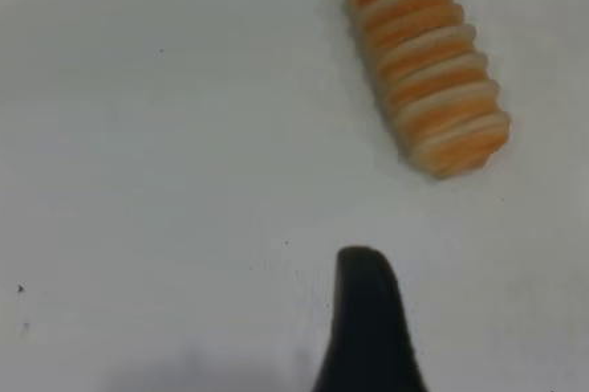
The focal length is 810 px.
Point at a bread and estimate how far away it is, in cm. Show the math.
Pixel: (426, 56)
Edges: (369, 78), (476, 36)
Size in the image = sqrt((476 - 369)^2 + (78 - 36)^2) = 115 px
True size ≈ 6.5 cm
Depth = focal length * true size / size in the image = 810 * 6.5 / 115 = 45.8 cm
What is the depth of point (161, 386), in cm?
44.6
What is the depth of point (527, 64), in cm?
50.4
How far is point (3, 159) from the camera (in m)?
0.486
